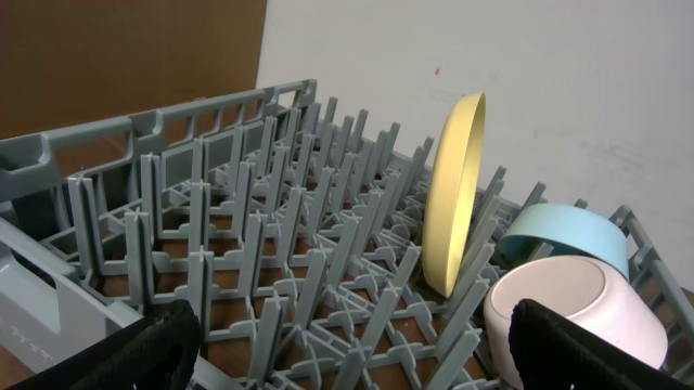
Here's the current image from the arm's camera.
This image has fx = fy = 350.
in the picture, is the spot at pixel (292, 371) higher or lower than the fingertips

lower

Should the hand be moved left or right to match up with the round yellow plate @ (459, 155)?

right

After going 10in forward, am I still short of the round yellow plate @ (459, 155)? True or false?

false

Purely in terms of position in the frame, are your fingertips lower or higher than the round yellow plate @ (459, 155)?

lower

